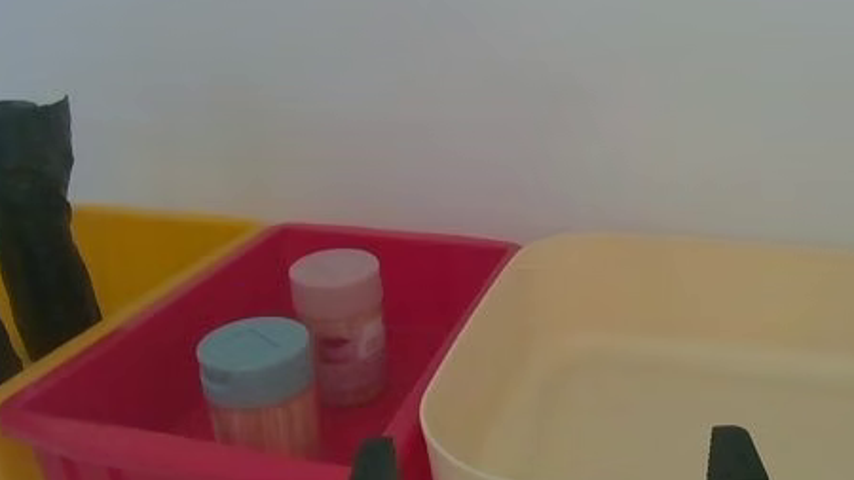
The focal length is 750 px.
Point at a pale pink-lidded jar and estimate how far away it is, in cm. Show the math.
Position in the image: (334, 285)
Opposite edges: (331, 251), (351, 404)
Span in pixels = √((351 − 331)² + (404 − 251)²) = 154 px
Physical span ≈ 8.1 cm
Depth = focal length × physical span / span in pixels = 750 × 8.1 / 154 = 39.4 cm
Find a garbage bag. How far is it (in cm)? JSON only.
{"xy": [10, 143], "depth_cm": 37.4}
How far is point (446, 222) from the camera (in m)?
0.514
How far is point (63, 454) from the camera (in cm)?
29.6
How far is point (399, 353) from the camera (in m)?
0.440
